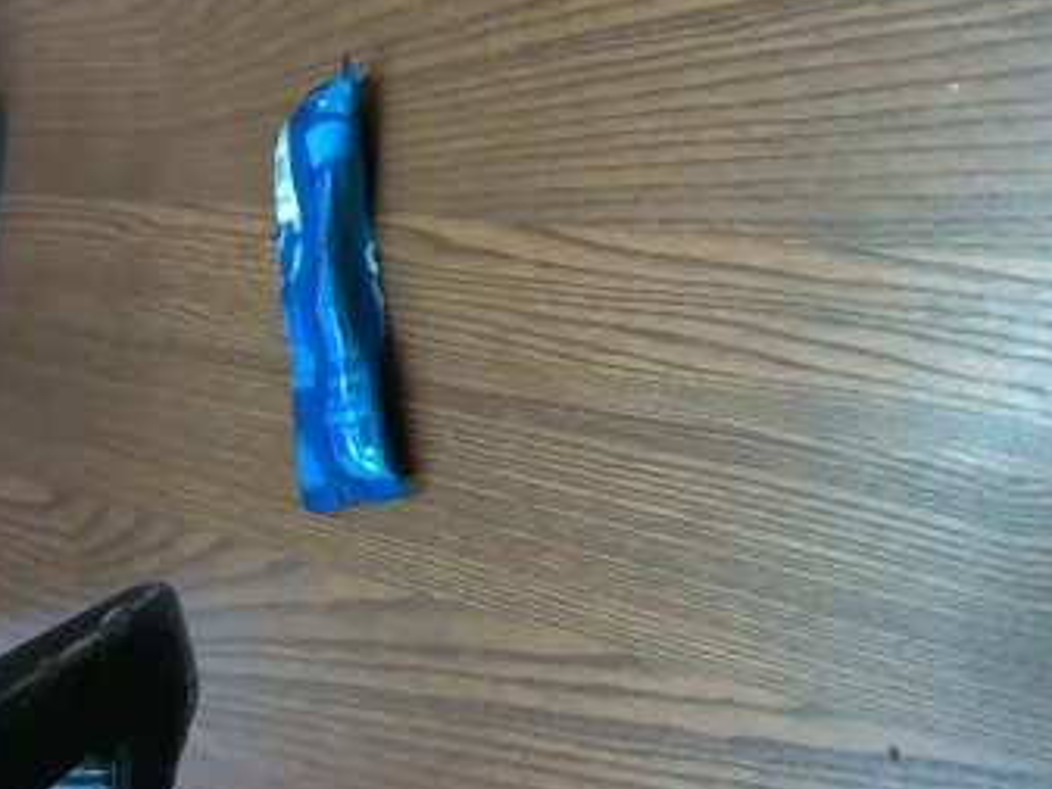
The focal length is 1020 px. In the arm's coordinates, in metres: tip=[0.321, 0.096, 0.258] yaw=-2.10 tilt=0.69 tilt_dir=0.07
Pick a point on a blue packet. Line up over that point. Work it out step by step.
Blue packet: at (326, 241)
Where the gripper would land: (1016, 467)
Offset right in the image ≈ -0.279 m
Offset up in the image ≈ 0.089 m
Image right, in the arm's axes = (cos(yaw), sin(yaw)) = (cos(-2.10), sin(-2.10)) = (-0.505, -0.863)
Image up, in the arm's axes = (-sin(yaw), cos(yaw)) = (0.863, -0.505)
Move = offset right × image right + offset up × image up = -0.279 × (-0.505, -0.863) + 0.089 × (0.863, -0.505) = (0.218, 0.196) m
Target = tip + move = (0.321, 0.096) + (0.218, 0.196) = (0.539, 0.292) m
Length of the move = √(0.218² + 0.196²) = 0.293 m
Lined up already (within 0.02 m)? 0.293 ≥ 0.02, so no
